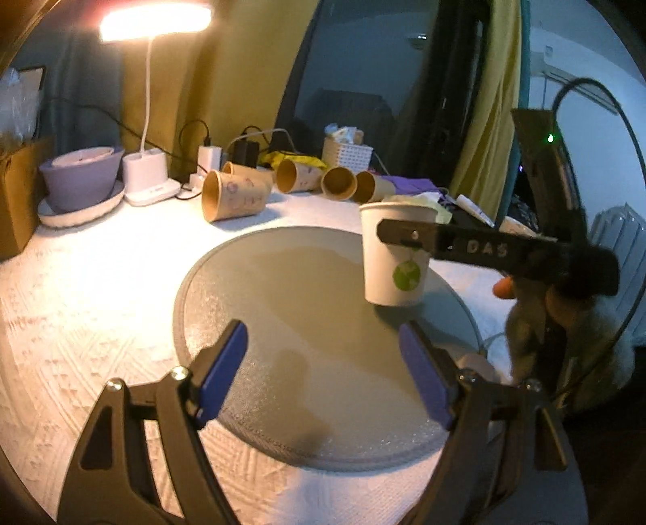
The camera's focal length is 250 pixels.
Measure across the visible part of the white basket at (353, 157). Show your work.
True size ≈ 12.0 cm
Edges: (322, 152), (370, 161)
Apparent size = √((370 − 322)² + (161 − 152)²) = 49 px
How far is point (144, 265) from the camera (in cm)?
21.1
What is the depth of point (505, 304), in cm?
29.7
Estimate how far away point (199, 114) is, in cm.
38.0
